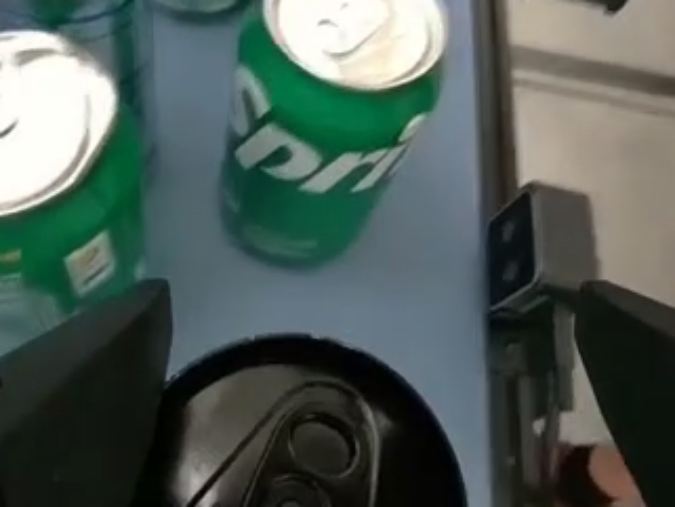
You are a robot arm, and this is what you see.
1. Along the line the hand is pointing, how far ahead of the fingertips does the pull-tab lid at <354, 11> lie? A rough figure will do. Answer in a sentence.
Measured along the approach axis, the fingertips are short of the pull-tab lid at <354, 11> by 4 in.
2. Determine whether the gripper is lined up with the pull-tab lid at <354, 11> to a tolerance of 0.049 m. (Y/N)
Y
